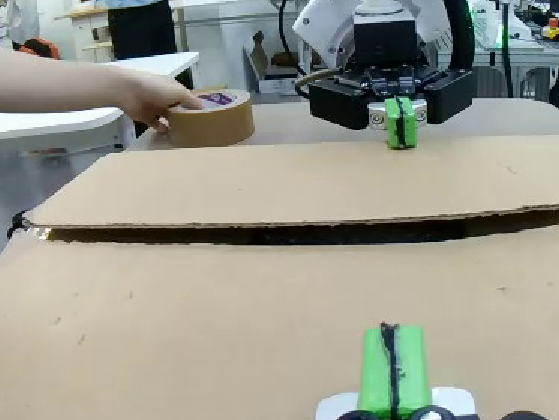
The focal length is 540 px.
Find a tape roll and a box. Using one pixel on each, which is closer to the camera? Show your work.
Tape roll: pixel (227, 122), depth ~ 65.2 cm
Box: pixel (200, 294), depth ~ 21.5 cm
Comparison: 21.5 < 65.2
Answer: box
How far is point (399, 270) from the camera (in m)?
0.226
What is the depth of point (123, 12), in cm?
231.1
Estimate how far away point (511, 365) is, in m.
0.173
